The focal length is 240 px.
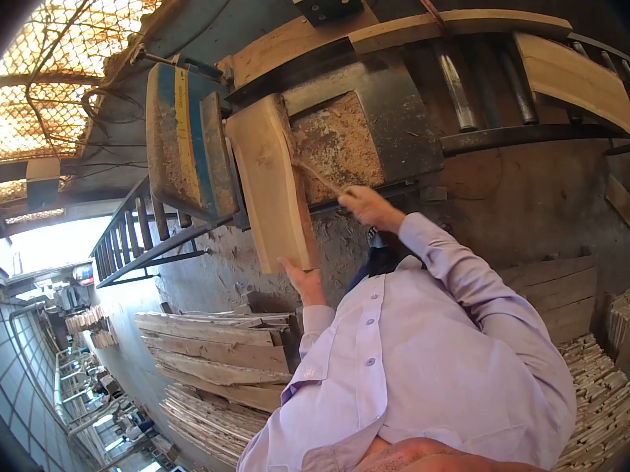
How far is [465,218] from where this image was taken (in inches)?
51.11

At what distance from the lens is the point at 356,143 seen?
598 millimetres

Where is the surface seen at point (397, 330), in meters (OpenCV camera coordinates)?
(0.111, 0.126, 0.292)

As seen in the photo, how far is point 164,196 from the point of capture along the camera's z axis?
0.471 metres

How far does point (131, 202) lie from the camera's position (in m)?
1.179

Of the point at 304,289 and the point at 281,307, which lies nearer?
the point at 304,289

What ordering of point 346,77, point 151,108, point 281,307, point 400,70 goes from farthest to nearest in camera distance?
1. point 281,307
2. point 346,77
3. point 400,70
4. point 151,108

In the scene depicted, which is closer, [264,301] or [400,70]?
[400,70]

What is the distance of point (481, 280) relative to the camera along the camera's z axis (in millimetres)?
340

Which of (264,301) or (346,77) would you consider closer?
(346,77)

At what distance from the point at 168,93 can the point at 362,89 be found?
525 millimetres

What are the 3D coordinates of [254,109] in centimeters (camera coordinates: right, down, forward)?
(-19.1, -39.9, 66.6)

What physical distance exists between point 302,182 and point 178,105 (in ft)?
1.381

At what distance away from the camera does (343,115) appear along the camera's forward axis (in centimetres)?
59.6

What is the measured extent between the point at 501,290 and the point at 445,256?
12.5 centimetres

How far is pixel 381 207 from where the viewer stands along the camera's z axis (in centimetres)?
47.1

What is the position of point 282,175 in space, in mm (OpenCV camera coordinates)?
(-89, -168, 647)

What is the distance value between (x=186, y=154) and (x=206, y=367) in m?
2.105

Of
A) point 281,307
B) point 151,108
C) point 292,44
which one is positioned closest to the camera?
point 151,108

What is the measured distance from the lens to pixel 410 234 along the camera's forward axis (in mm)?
449

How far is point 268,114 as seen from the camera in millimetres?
640

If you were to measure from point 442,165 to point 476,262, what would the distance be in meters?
0.269

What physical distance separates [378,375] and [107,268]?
241.3cm
